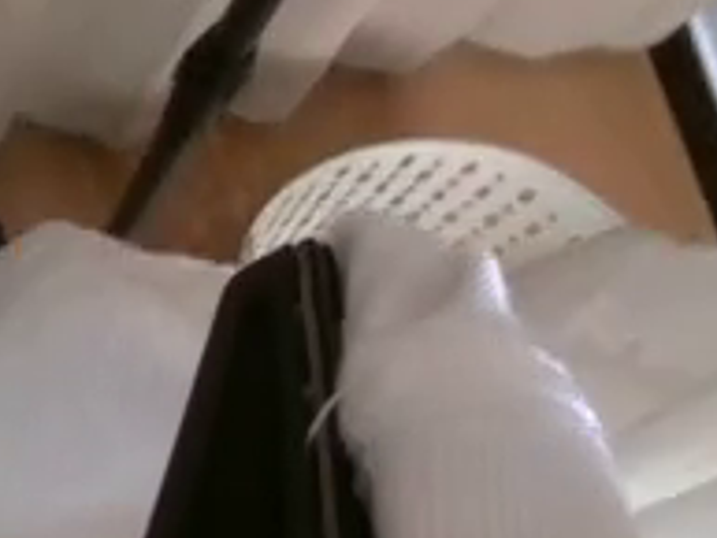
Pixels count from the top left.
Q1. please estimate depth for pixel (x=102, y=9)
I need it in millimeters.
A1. 1131 mm

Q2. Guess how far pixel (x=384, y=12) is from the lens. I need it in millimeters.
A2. 1390 mm

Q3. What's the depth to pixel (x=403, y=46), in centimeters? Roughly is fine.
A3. 151 cm

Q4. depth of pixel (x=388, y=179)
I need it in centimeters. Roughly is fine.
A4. 128 cm

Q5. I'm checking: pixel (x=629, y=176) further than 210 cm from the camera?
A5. No

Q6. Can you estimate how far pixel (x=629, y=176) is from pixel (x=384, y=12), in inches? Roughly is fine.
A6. 19 in

